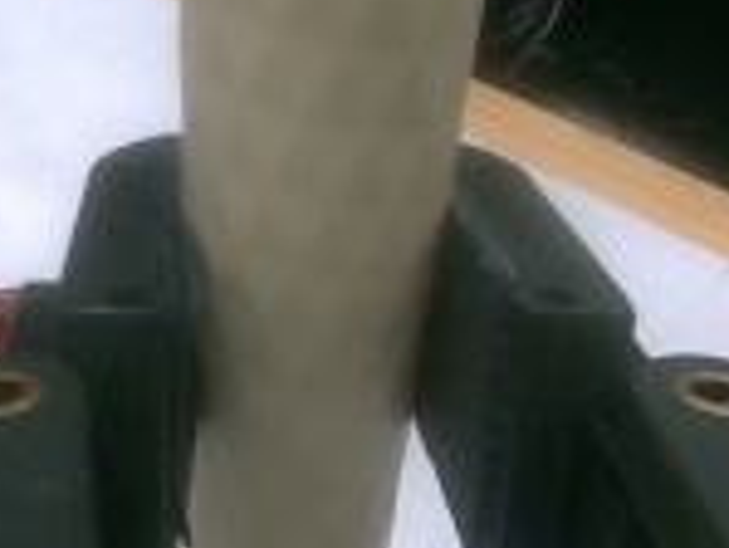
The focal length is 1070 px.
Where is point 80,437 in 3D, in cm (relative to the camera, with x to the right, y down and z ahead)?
(-1.8, 1.0, 6.5)

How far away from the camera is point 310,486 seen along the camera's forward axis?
0.10 meters

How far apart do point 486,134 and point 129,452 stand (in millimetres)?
492

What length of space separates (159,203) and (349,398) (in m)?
0.02

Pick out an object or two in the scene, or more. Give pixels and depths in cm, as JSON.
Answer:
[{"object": "textured handle", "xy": [340, 100], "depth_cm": 7.6}]

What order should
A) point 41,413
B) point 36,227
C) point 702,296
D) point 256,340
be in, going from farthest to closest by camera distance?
1. point 702,296
2. point 36,227
3. point 256,340
4. point 41,413

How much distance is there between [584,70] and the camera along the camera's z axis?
2.10m

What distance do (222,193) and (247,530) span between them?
0.04 metres

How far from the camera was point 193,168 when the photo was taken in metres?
0.08

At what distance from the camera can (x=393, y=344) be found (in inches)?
3.61

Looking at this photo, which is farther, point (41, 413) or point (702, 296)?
point (702, 296)

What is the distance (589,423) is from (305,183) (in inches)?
1.04

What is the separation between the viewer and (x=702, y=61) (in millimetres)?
1905

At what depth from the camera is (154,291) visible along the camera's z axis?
77mm

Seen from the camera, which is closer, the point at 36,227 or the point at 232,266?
the point at 232,266

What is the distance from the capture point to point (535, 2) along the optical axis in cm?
197.9

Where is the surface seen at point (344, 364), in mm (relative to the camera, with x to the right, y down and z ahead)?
(-2, 7, 90)

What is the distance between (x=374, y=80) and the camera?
0.08m
